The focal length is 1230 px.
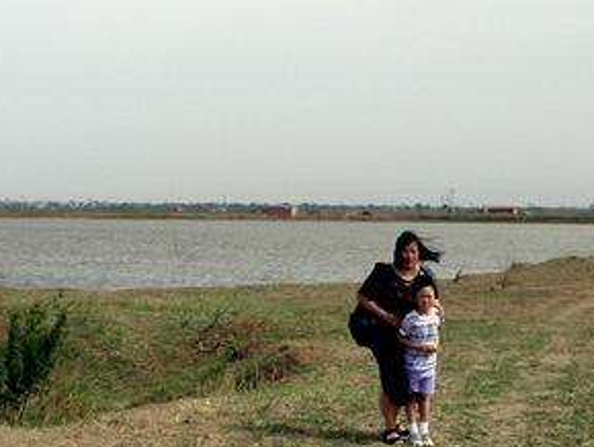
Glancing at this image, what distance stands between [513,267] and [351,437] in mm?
28317

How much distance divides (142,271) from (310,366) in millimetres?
33199

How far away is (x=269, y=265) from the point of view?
53.3 meters

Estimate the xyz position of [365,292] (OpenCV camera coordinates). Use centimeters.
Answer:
(58, 58, 1025)

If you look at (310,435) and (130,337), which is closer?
(310,435)

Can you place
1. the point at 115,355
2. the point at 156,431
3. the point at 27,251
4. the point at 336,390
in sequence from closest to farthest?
the point at 156,431
the point at 336,390
the point at 115,355
the point at 27,251

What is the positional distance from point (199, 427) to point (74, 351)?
892cm

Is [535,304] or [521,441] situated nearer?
[521,441]

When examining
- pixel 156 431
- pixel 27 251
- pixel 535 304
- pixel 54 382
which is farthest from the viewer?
pixel 27 251

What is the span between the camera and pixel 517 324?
65.8 ft

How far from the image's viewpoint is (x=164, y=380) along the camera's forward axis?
17.9m

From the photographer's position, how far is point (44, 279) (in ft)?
136

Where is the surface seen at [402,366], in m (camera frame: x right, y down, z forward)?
(0.87, 1.17, 10.02)

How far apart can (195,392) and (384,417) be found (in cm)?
580

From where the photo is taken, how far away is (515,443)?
10335 millimetres

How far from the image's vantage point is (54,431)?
33.7 feet

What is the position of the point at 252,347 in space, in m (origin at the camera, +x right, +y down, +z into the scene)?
(-0.65, 1.84, 18.15)

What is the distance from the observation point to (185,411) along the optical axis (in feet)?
37.9

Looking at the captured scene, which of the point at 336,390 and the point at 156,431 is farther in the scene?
the point at 336,390

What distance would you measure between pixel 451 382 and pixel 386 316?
3883 millimetres

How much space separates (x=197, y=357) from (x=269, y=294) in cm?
971

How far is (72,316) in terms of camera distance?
816 inches

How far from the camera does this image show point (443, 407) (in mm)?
11958
